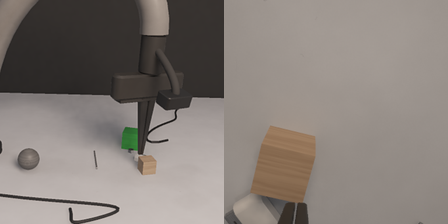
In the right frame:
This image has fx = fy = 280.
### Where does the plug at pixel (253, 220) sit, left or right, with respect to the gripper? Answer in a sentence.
To bring the tool in line with the plug at pixel (253, 220), nudge it left.

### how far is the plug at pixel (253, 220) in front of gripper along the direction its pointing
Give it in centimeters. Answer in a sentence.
Depth-wise, along the approach, the plug at pixel (253, 220) lies in front of the fingers by 2.3 centimeters.

